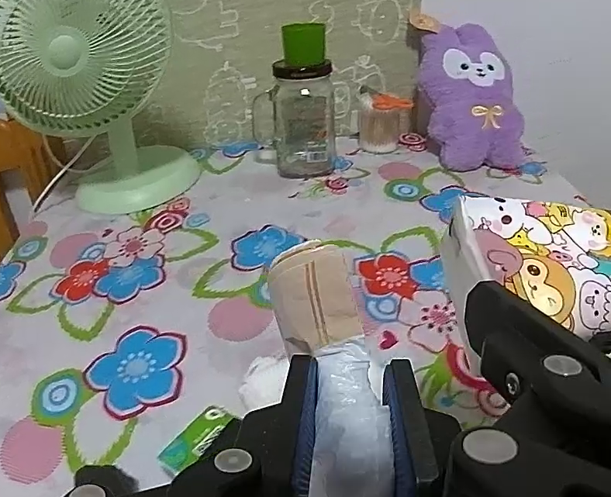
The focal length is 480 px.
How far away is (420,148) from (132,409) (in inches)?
20.29

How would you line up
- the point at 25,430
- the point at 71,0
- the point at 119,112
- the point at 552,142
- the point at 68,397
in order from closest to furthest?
the point at 25,430 → the point at 68,397 → the point at 71,0 → the point at 119,112 → the point at 552,142

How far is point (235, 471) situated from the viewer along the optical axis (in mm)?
70

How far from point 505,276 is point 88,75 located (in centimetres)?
44.0

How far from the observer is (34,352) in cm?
35.7

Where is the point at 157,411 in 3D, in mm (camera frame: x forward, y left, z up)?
(308, 104, -112)

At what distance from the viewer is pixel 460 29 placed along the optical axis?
61.3cm

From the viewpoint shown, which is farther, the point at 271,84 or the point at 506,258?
the point at 271,84

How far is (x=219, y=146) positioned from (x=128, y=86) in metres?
0.261

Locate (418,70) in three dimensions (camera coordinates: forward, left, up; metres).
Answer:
(0.664, -0.165, 0.266)

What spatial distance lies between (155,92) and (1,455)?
21.19 inches

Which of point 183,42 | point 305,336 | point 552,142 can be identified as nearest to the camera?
point 305,336

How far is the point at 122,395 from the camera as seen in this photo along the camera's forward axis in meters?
0.320

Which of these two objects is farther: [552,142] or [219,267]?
[552,142]

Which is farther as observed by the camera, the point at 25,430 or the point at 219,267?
the point at 219,267

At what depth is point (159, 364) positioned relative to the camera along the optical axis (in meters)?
0.345

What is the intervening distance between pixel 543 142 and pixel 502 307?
760 mm

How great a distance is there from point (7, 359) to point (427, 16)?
660 mm

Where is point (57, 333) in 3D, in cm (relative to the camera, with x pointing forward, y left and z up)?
(37.7, 22.0, -7.4)

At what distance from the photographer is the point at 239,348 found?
1.170ft

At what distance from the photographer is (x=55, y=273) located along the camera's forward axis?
0.454m

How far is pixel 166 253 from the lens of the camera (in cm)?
47.1

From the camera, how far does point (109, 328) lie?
1.249ft
